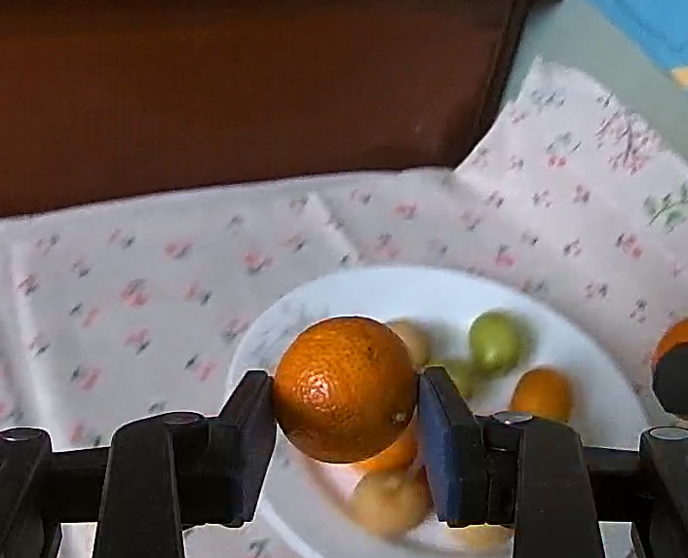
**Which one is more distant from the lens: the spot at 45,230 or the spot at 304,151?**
spot at 304,151

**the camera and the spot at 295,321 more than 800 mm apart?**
no

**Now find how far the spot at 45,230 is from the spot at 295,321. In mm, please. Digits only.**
151

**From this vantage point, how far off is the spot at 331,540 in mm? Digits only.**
270

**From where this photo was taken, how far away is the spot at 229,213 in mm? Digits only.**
427

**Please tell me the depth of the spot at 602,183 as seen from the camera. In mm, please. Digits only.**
431

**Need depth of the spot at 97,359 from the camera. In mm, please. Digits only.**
329

